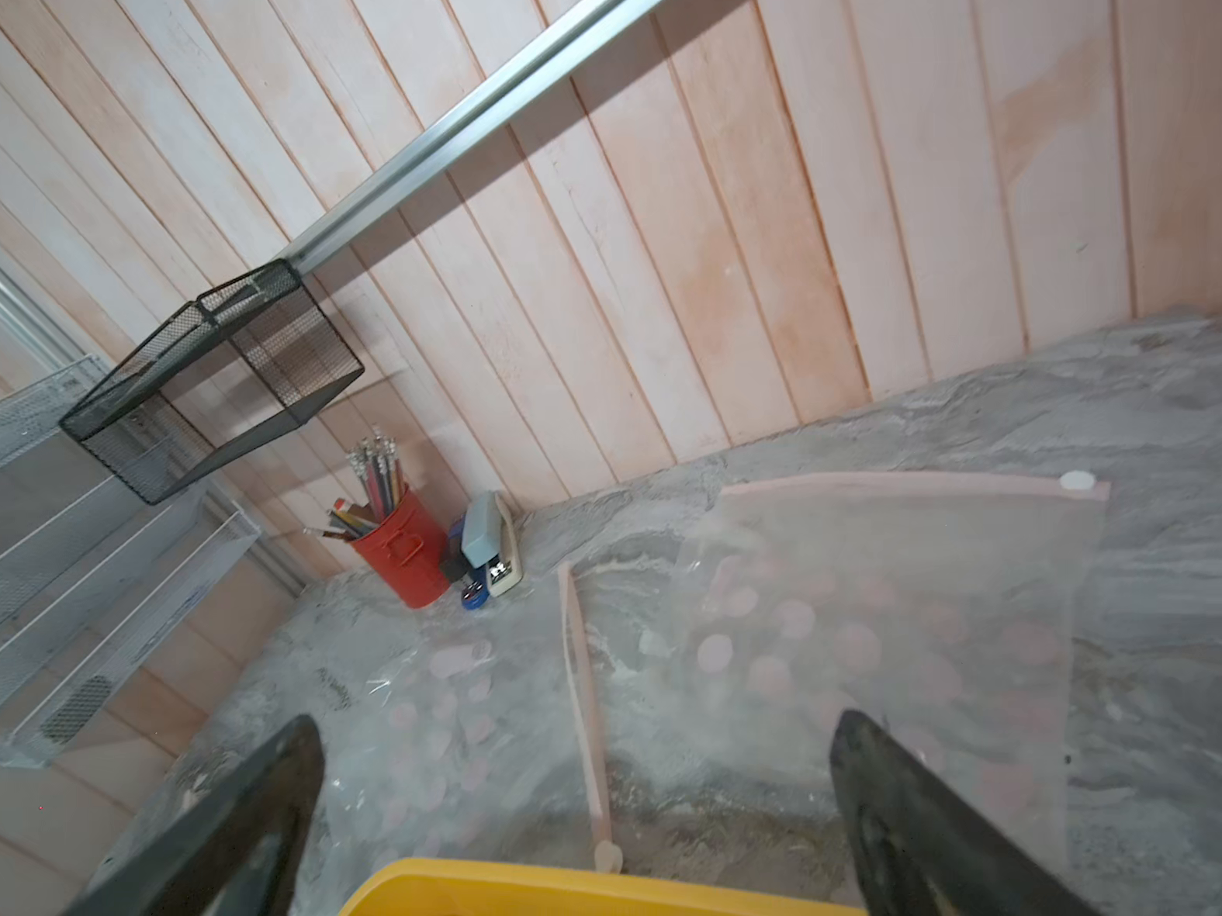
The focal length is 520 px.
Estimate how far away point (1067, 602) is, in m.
0.291
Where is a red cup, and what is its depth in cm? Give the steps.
Pixel: (401, 545)
Opposite edges: (383, 520), (447, 590)
Span in the image = √((447 − 383)² + (590 − 520)²) = 95 px
Actual span ≈ 11.4 cm
Distance from the camera = focal length × actual span / span in the image = 520 × 11.4 / 95 = 62.4 cm
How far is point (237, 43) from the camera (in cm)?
48.9
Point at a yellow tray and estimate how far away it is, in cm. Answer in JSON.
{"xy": [421, 888], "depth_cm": 29.3}
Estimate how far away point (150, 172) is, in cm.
58.1
